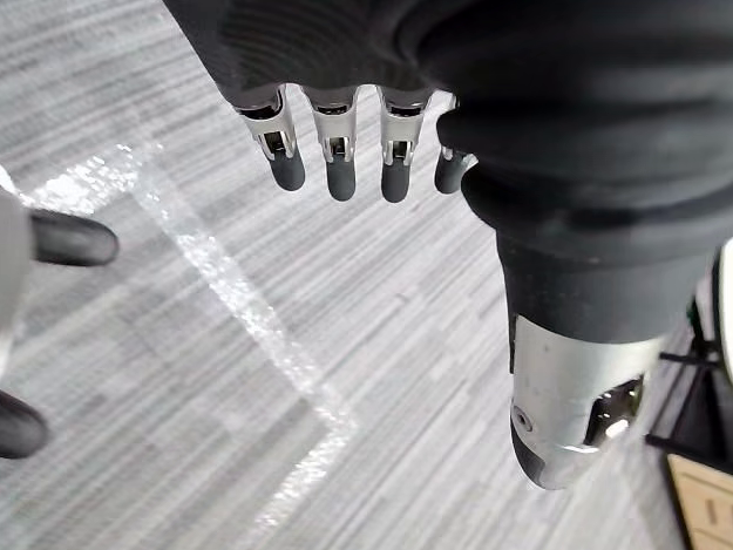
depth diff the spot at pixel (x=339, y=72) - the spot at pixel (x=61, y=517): -0.385 m.
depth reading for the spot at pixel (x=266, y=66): 0.087 m.
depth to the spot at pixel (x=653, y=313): 0.068 m.
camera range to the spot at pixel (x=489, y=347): 0.905 m.
